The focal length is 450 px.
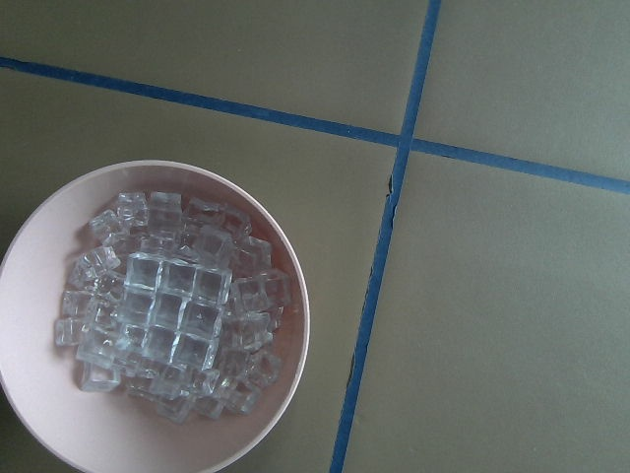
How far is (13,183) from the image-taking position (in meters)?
0.388

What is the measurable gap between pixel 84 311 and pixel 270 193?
16.6 cm

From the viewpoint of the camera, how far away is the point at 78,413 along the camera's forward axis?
0.317 meters

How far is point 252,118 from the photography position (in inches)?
15.03

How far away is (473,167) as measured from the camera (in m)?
0.373

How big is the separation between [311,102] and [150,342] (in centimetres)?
22.6

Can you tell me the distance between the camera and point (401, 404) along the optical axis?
0.369 metres

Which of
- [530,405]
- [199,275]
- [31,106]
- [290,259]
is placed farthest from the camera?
[31,106]

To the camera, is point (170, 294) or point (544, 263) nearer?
point (170, 294)

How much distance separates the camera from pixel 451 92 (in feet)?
1.233

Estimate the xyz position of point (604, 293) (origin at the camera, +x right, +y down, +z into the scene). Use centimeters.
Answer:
(23.3, 4.7, 36.6)

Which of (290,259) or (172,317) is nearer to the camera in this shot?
(290,259)

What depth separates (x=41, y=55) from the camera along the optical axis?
0.391m

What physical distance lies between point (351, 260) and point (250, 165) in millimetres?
116

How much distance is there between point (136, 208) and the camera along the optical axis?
0.328 metres

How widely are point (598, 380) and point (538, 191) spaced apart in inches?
6.27

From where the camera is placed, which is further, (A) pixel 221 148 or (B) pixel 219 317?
(A) pixel 221 148

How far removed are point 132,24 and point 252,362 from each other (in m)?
0.300

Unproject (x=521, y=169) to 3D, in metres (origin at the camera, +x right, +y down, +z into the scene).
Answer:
(0.167, -0.053, 0.371)

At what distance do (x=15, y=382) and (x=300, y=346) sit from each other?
0.185m

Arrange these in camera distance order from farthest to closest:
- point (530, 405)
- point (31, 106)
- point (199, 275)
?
point (31, 106)
point (530, 405)
point (199, 275)

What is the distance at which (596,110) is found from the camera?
371mm

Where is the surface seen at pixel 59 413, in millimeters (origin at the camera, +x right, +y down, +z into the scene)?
(-174, 121, 307)
